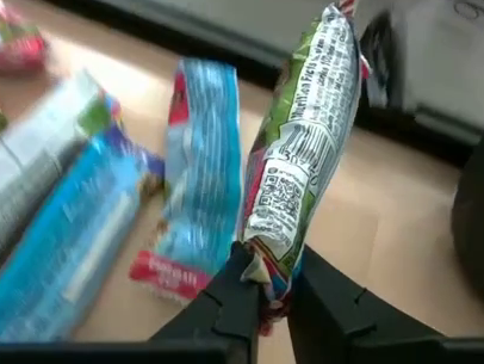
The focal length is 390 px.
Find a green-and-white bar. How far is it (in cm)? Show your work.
Location: (298, 139)
Edge pixels: (258, 134), (337, 162)
Apparent span = √((337 − 258)² + (162 − 134)²) = 84 px
Real span ≈ 2.3 cm
Distance from the camera = focal length × real span ÷ apparent span = 390 × 2.3 ÷ 84 = 10.7 cm
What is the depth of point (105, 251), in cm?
13.9
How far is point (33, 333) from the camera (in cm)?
11.7
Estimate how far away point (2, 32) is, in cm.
18.4
